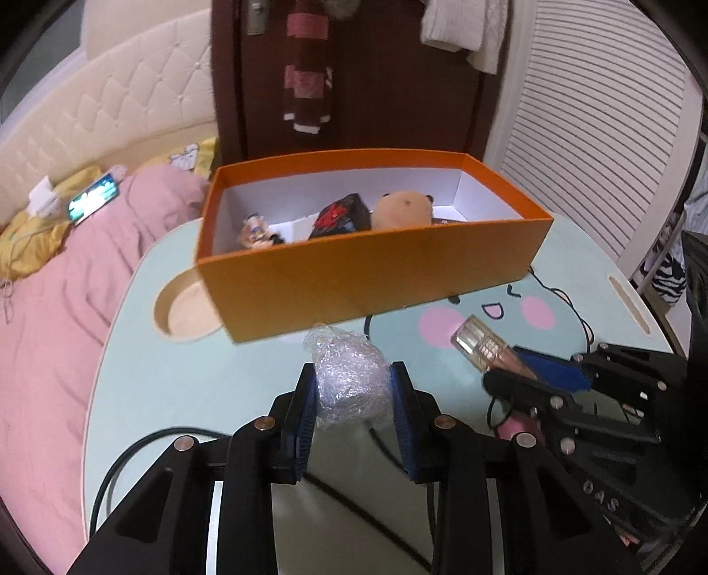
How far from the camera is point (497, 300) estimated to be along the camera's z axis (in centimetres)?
19.3

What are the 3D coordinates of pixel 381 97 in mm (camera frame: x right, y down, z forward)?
(72, -529, 564)

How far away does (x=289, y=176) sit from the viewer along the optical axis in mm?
205

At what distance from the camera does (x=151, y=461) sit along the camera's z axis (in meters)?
0.099

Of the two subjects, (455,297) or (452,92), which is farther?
(452,92)

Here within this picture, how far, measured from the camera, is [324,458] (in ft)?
0.379

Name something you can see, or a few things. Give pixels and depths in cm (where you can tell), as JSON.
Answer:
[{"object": "bed", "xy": [58, 310]}, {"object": "orange box", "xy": [367, 279], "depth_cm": 14.6}]

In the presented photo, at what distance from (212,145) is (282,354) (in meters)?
0.666

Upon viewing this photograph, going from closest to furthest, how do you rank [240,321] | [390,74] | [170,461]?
[170,461], [240,321], [390,74]

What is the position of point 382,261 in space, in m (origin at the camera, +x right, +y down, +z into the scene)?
(0.015, -0.020, 0.138)

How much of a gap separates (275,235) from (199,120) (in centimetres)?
62.1

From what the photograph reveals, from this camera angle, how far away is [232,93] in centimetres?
47.4

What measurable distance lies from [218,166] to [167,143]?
0.176m

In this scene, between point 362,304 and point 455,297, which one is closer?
point 362,304

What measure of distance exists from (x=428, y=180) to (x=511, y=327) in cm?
16.2

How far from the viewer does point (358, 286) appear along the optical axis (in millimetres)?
148

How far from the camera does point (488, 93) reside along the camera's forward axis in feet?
1.815

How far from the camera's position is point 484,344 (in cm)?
14.4
